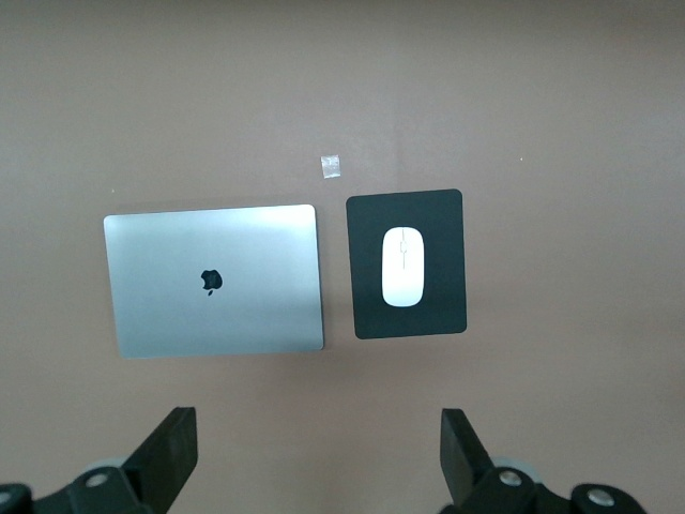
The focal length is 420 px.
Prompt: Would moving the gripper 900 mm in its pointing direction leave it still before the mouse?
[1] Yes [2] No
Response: 2

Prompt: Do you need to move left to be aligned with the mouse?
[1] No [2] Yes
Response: 1

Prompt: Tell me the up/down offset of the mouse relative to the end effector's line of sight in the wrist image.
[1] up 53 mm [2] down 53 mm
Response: 1

